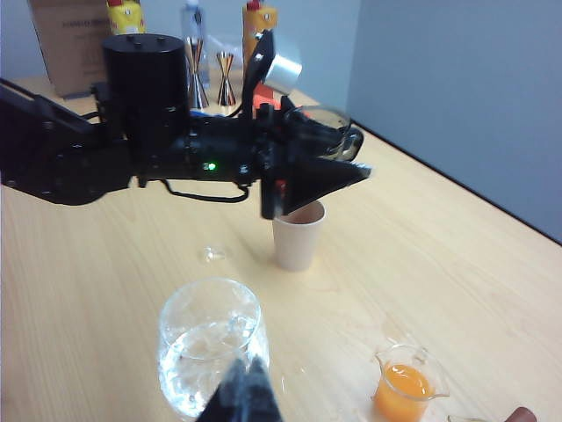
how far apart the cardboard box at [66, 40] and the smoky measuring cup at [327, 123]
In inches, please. around 34.8 inches
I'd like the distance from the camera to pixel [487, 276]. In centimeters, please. around 57.7 centimeters
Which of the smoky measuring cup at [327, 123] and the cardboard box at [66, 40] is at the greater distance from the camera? the cardboard box
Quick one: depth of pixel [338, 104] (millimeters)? around 2763 millimeters
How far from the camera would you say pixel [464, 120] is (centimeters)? around 201.1 centimeters
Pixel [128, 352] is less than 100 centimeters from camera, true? yes
